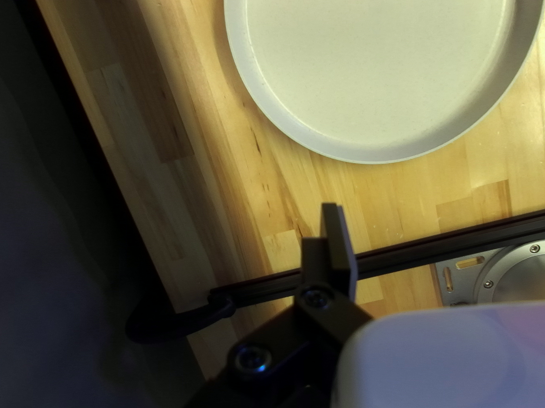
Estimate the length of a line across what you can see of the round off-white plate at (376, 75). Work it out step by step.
Actual size ≈ 22.3 cm
Opposite edges: (243, 81), (512, 81)
Apparent size = 512 − 243 = 269 px
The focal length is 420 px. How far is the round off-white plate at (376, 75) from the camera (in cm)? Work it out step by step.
Depth = focal length × actual size ÷ apparent size = 420 × 22.3 ÷ 269 = 34.8 cm
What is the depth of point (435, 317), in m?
0.08
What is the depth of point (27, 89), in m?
0.45
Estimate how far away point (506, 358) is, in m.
0.07
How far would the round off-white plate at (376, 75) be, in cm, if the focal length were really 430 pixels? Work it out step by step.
Depth = focal length × actual size ÷ apparent size = 430 × 22.3 ÷ 269 = 35.6 cm
